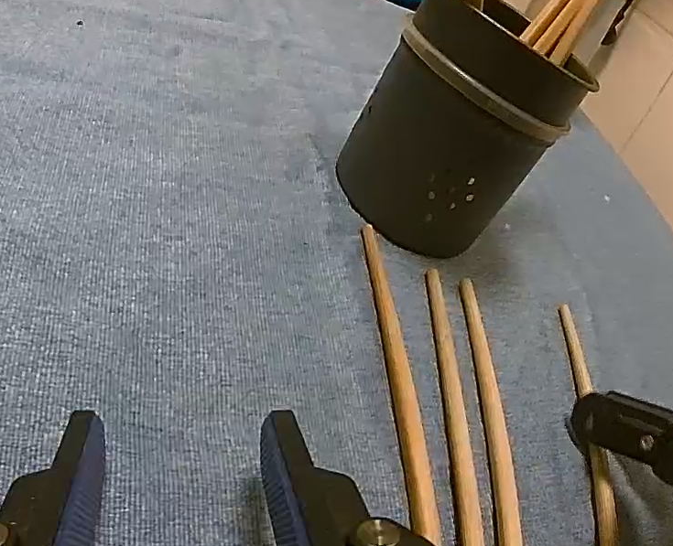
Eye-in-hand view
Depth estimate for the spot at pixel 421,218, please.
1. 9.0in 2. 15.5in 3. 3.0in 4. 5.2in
1
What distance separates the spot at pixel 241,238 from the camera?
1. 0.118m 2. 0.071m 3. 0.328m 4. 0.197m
4
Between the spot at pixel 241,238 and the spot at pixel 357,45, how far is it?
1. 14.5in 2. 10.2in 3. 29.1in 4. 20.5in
2
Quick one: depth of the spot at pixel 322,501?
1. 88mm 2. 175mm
1
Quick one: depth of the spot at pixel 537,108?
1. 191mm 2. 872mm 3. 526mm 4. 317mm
1
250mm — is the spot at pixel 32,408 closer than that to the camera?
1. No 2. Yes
2
